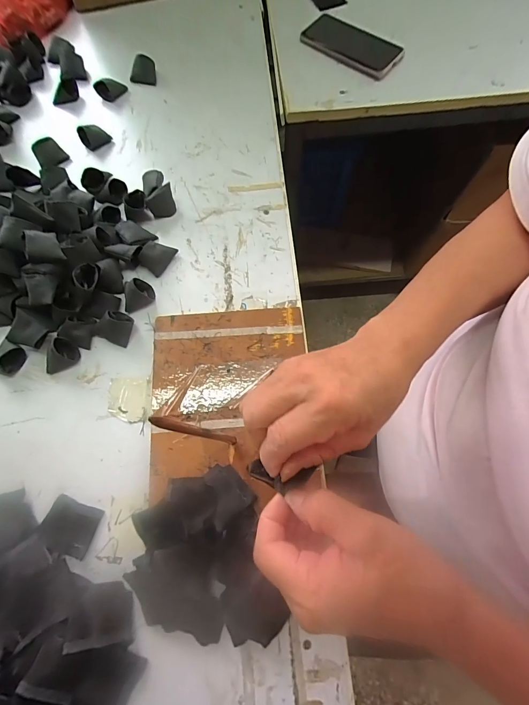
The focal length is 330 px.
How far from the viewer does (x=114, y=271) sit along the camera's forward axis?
0.416 metres

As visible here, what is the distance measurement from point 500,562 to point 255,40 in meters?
0.813

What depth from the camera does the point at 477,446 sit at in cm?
25.2

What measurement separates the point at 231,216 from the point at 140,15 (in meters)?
0.506

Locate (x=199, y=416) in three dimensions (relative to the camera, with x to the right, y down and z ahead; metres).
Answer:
(-0.072, 0.071, 0.367)

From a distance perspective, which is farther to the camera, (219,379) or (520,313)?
(219,379)

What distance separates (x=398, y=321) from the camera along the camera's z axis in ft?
0.764

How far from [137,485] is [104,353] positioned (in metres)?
0.161

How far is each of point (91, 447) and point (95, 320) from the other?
0.157 meters

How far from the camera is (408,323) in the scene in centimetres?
22.8

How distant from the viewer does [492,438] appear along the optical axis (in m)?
0.238

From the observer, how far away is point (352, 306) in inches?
49.76

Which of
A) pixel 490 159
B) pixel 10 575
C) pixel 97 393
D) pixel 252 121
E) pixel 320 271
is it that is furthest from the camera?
pixel 320 271

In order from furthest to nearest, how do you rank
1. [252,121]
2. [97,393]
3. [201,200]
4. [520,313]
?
1. [252,121]
2. [201,200]
3. [97,393]
4. [520,313]

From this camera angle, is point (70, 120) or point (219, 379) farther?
point (70, 120)

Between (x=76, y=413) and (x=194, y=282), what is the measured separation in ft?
0.691

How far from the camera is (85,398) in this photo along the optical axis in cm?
38.8

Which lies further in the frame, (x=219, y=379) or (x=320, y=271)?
(x=320, y=271)

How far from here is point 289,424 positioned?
0.183 meters

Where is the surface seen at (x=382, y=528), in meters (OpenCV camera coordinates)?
(0.061, 0.091, 0.172)

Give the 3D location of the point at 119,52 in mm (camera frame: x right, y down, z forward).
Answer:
(-288, -598, 661)

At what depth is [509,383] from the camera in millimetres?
222

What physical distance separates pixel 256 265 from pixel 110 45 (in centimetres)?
60.0
